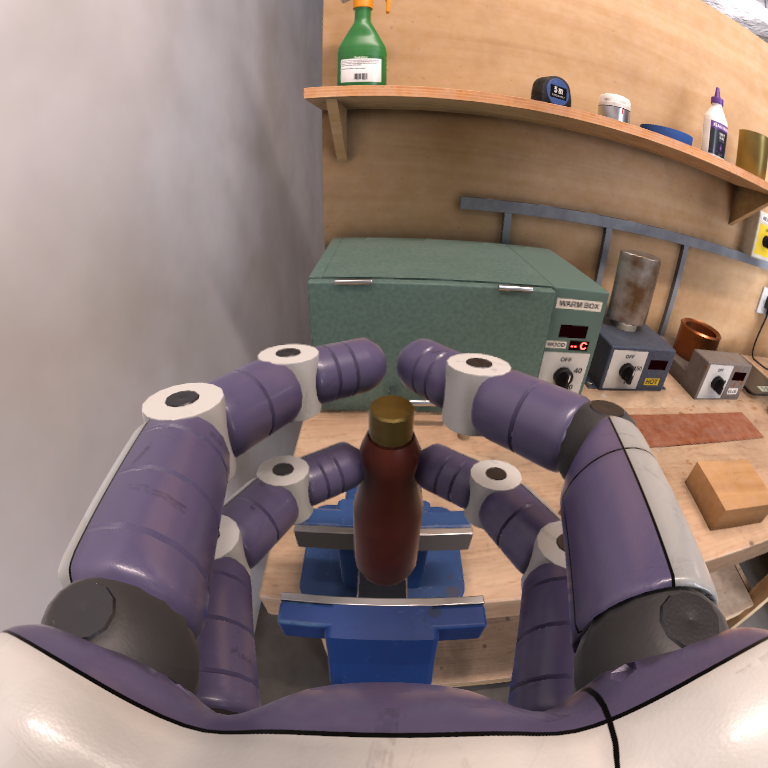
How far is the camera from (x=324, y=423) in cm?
60.4

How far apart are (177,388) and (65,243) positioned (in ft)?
1.48

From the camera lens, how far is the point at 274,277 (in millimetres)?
1360

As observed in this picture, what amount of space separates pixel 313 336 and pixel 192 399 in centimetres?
44.6

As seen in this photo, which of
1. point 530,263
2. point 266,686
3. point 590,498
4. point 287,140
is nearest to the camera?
point 590,498

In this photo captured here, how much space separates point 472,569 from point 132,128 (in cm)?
78.9

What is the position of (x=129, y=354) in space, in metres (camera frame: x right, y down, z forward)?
(-0.407, -0.047, 0.537)

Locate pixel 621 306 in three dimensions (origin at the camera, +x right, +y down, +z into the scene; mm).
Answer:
(474, -155, 677)

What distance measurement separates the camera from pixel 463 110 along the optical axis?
1.886 ft

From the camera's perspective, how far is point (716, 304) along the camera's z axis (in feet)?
2.61

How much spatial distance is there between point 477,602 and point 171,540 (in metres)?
0.24

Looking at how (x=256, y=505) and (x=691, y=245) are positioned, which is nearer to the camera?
(x=256, y=505)

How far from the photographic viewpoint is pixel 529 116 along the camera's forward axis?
0.54 m

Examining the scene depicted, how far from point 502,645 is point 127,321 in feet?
3.60

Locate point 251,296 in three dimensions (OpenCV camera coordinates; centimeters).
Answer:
(-40.2, -26.5, 112.7)

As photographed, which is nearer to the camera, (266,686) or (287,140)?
(266,686)

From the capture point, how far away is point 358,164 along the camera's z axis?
2.220ft

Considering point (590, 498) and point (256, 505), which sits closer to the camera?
point (590, 498)

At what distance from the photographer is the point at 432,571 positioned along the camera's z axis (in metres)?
0.38

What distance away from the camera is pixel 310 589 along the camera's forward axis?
35.4 centimetres

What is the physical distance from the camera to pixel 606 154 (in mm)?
633

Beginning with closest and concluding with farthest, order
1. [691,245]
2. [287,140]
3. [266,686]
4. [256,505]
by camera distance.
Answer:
[256,505] → [691,245] → [266,686] → [287,140]

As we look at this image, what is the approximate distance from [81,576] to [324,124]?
789mm
